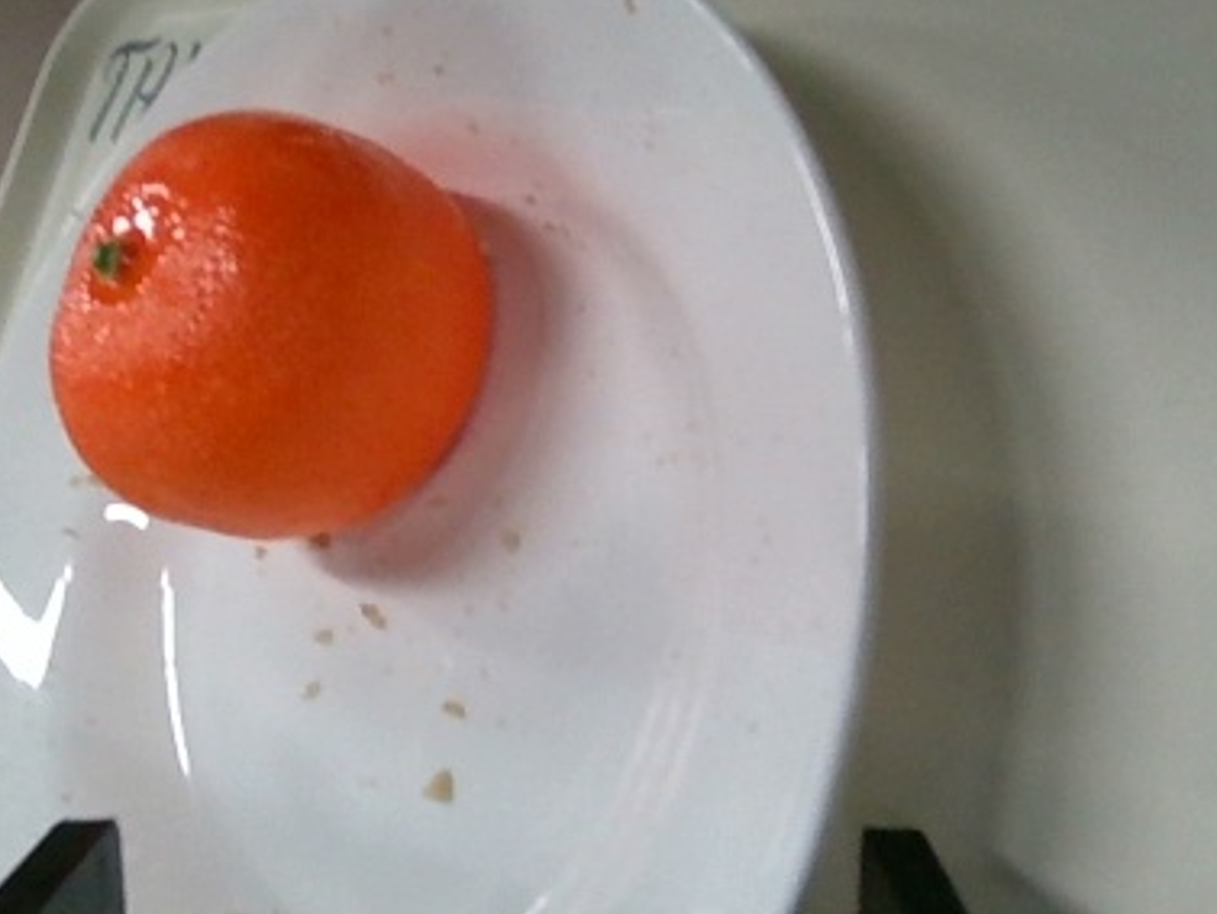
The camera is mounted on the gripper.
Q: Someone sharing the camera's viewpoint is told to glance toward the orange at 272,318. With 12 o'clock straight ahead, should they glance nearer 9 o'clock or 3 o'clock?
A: 9 o'clock.
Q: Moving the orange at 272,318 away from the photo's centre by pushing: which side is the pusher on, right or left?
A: Right.
